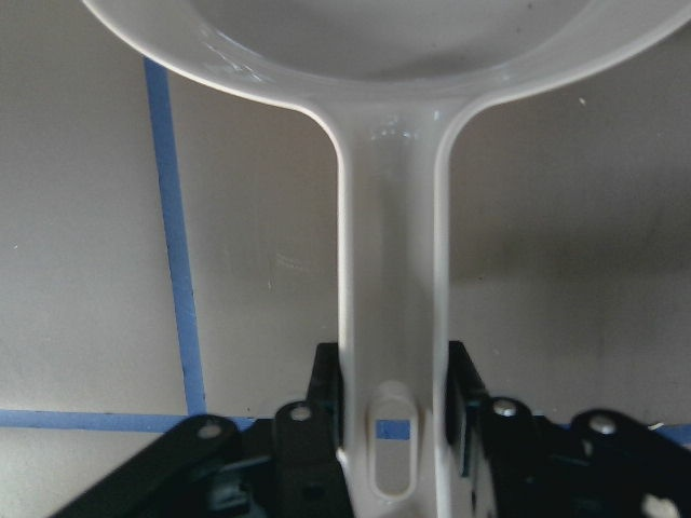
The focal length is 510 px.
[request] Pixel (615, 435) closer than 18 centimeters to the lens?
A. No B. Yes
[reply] B
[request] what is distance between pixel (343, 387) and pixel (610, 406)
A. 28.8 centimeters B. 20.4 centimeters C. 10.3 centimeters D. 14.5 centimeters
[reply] D
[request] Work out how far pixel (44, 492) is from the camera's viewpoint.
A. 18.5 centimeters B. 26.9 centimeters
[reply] B
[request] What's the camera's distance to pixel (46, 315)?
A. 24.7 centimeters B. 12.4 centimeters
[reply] A
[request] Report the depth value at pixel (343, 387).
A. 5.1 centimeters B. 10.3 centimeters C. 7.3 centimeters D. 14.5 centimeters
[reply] D
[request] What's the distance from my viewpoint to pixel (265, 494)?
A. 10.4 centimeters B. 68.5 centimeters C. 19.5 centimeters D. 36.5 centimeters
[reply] A
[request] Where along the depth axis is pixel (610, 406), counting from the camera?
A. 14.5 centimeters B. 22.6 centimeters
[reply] B
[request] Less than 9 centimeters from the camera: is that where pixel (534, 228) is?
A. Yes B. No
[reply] B
